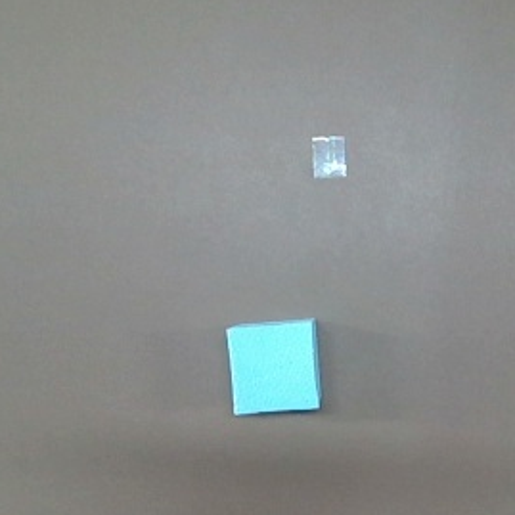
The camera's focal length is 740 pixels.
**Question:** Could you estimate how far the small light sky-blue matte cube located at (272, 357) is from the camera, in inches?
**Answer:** 20.2 inches

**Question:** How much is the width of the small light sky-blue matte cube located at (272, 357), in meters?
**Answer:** 0.061 meters

